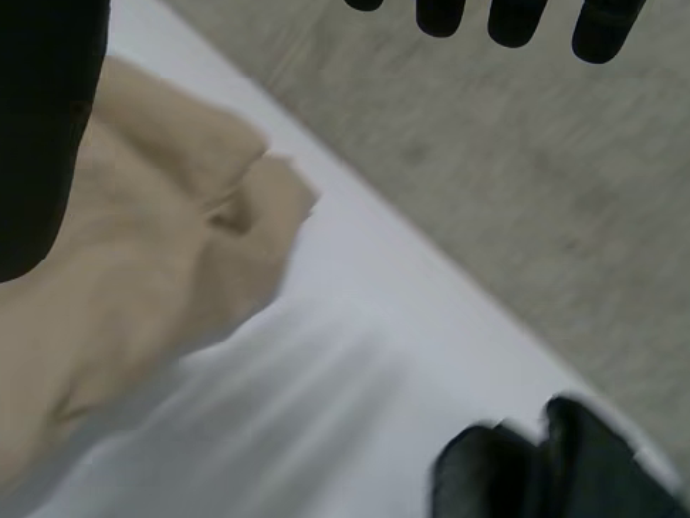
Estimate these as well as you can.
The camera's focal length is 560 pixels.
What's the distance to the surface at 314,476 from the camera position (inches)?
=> 11.7
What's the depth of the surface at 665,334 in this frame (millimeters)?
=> 599
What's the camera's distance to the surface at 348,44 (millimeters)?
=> 666
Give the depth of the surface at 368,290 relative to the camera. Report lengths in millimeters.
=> 488
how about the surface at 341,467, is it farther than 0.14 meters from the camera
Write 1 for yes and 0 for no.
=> 1
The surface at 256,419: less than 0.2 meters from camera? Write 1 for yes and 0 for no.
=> 0
